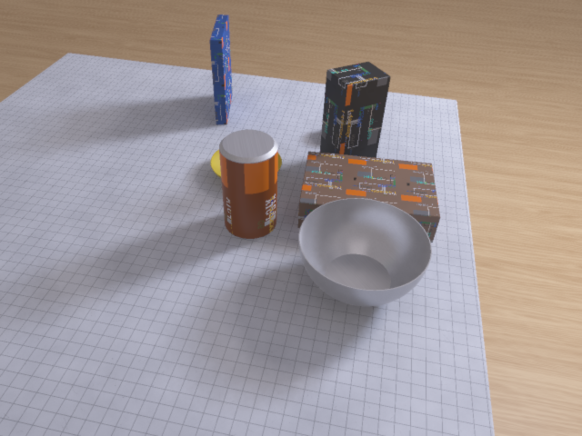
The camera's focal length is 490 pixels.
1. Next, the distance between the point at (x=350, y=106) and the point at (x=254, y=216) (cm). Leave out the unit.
20.1
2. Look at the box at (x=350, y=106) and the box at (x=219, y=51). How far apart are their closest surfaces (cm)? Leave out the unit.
17.3
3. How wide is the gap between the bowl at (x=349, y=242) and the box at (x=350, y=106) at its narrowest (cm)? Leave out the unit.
13.4
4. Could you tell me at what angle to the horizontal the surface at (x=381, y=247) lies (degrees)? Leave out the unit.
47
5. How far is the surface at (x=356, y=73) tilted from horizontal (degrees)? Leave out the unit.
0
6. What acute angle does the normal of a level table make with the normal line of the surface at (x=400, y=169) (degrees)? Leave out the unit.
0
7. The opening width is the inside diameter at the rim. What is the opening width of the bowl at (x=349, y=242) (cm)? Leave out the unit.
13.7
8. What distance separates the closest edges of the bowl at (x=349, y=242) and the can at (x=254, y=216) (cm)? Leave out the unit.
5.5
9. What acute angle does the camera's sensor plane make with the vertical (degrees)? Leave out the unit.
41
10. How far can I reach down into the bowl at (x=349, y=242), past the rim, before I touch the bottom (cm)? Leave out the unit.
5.9
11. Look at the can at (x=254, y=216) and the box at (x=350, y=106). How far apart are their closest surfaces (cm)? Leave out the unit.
12.8
